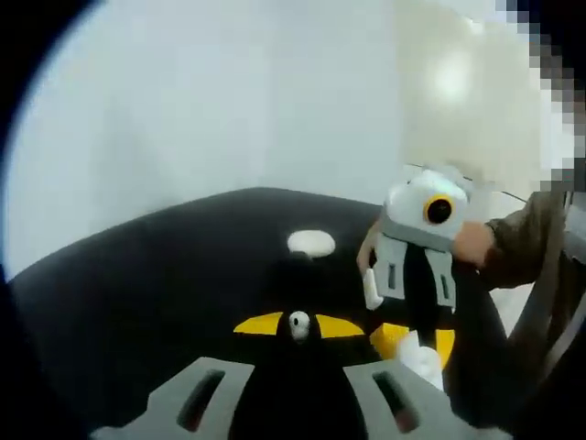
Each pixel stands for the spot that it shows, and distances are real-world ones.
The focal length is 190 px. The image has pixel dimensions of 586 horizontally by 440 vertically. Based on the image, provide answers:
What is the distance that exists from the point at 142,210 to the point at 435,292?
1.907ft

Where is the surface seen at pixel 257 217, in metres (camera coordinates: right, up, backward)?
(-0.085, 0.015, -0.396)

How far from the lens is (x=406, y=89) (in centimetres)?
42.6

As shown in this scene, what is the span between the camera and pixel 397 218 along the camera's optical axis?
0.150 m

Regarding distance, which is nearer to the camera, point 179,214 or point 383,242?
point 383,242

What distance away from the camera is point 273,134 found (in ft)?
2.276

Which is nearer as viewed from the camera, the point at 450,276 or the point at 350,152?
the point at 450,276

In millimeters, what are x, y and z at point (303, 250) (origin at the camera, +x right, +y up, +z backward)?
(6, -32, -237)

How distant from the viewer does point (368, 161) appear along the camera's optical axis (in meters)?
0.575

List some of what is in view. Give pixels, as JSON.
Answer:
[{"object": "earbud", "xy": [298, 323]}]

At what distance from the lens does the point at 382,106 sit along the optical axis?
48.9 centimetres

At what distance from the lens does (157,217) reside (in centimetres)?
36.5

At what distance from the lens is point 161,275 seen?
7.28 inches

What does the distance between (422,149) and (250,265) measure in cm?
57.7

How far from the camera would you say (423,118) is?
17.24 inches

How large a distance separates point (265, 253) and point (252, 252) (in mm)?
19

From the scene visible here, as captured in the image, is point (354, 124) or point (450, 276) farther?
point (354, 124)

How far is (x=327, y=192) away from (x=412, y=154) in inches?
12.82
